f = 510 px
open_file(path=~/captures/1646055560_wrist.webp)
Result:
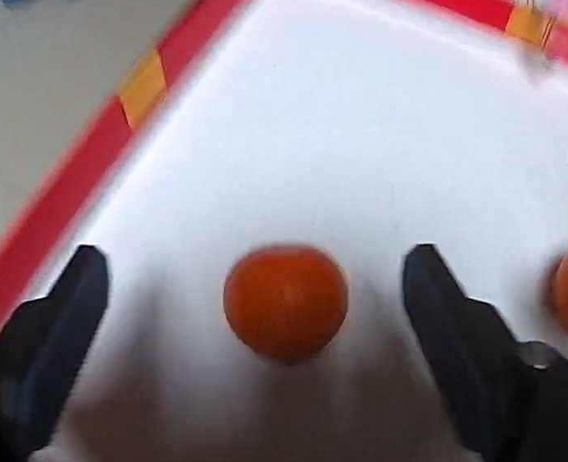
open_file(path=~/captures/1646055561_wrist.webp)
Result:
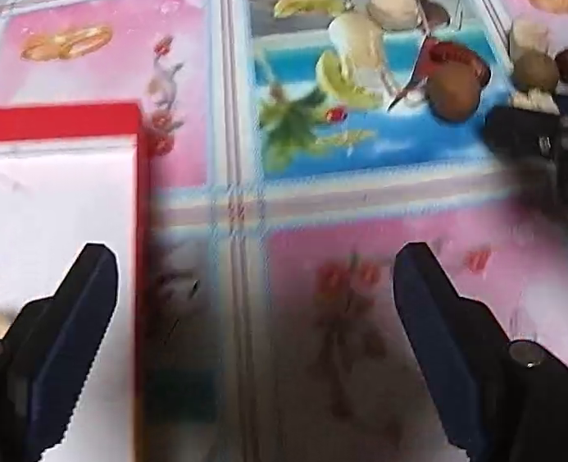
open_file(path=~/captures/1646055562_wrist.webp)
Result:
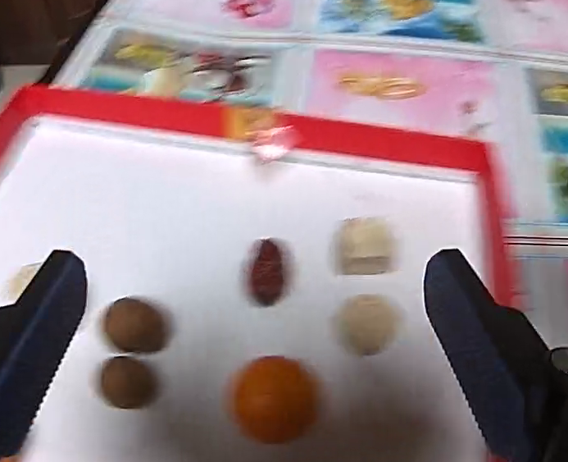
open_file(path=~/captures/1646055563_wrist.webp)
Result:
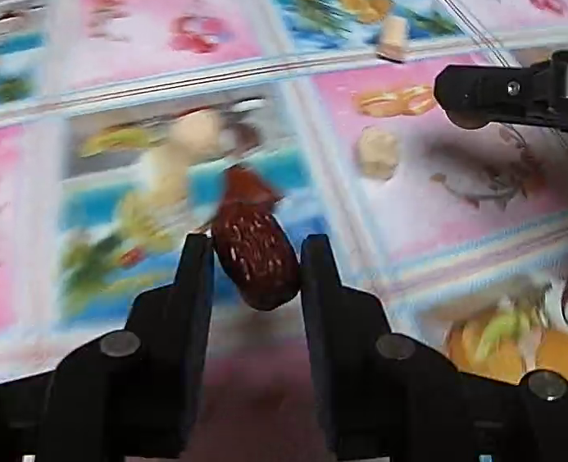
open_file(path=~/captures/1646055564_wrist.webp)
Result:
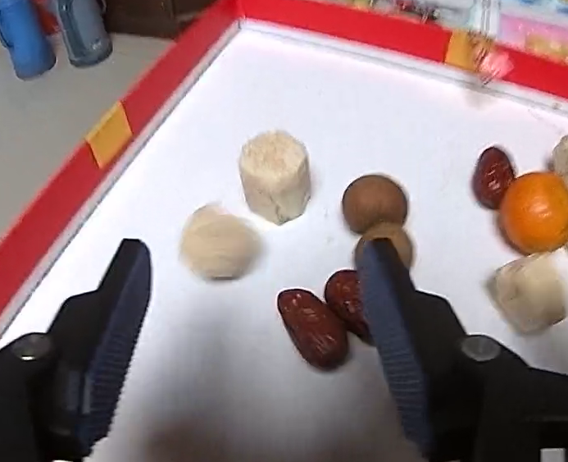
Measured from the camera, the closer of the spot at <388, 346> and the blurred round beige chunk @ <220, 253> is the spot at <388, 346>.
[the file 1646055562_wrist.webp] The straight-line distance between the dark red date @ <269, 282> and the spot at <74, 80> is 7.6 inches.
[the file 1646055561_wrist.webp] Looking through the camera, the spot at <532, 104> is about 7.5 inches away.
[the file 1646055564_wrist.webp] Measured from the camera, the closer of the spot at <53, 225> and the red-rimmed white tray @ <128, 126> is the spot at <53, 225>.
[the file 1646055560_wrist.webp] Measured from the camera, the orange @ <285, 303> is 4.8 inches away.
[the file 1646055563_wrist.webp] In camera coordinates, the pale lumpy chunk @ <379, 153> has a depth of 9.4 inches.
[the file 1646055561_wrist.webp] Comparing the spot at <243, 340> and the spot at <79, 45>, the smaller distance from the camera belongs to the spot at <243, 340>.
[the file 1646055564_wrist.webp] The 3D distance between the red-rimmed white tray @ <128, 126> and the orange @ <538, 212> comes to 6.8 inches.
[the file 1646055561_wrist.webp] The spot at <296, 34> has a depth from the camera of 9.1 inches.
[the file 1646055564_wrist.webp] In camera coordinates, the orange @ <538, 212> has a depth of 6.8 inches.
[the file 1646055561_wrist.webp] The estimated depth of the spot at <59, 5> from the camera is 9.7 inches.
